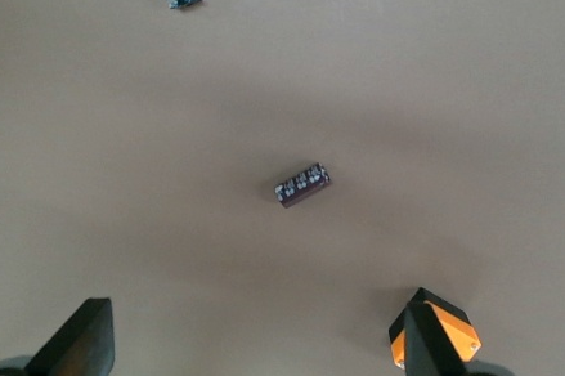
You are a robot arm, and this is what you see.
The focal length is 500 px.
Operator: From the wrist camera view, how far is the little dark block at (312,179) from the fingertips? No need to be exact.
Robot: approx 17 inches
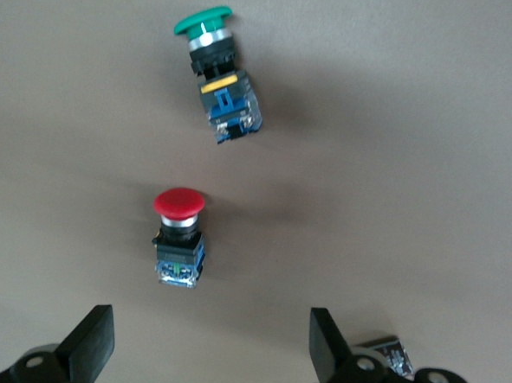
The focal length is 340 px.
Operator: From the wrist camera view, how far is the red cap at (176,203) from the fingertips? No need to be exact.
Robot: approx 4 inches
